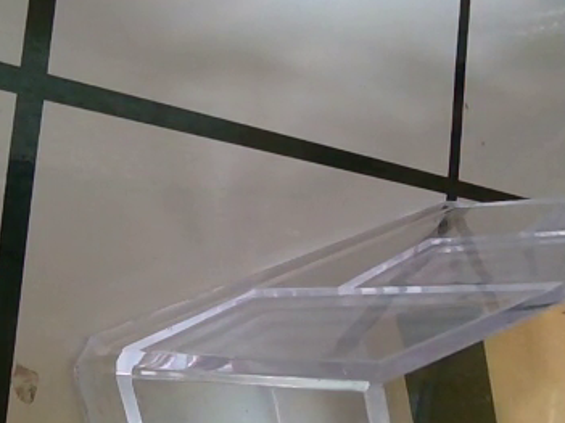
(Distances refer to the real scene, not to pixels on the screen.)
The point at (23, 370) and the point at (89, 150) are 35 mm apart.
The camera is separated from the point at (181, 5) by 109 mm.
The distance between the lens and the point at (12, 391) is 90 mm.
The point at (126, 261) lies at a distance from the point at (311, 264) of about 39 mm.
Of the point at (533, 0) and the point at (23, 370), the one in front from the camera's view is the point at (23, 370).
